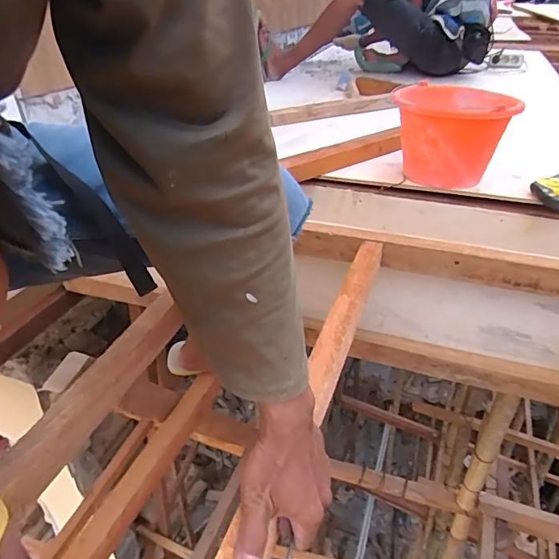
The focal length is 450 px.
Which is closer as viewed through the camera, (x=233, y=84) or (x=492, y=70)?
(x=233, y=84)

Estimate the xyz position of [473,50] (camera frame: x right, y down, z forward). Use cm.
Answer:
(89.8, -106.3, 203.2)

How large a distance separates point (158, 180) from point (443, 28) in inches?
82.85

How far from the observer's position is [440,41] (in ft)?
6.47

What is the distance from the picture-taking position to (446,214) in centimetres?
93.8

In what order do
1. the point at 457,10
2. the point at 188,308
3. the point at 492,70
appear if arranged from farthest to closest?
the point at 492,70, the point at 457,10, the point at 188,308

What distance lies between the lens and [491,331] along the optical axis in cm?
83.0

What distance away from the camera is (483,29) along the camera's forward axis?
1.97 m

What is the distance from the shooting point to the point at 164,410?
33.83 inches

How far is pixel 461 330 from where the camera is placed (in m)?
0.85

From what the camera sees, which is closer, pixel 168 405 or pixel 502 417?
pixel 168 405

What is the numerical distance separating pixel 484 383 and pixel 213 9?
823 millimetres

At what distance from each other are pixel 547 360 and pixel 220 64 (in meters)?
0.83

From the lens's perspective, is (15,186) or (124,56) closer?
(15,186)

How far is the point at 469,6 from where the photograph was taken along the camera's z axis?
1.90 metres

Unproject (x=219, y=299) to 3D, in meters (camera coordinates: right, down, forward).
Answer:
(-0.046, 0.015, 0.348)

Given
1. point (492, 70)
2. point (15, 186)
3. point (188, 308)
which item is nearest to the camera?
point (15, 186)

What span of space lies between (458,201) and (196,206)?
753mm

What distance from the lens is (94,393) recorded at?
1.991ft

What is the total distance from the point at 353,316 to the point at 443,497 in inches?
54.35

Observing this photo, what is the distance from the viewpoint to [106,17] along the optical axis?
23.7 centimetres

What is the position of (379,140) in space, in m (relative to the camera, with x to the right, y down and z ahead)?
(0.244, -0.339, 1.082)

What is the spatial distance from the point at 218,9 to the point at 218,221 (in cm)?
12.9
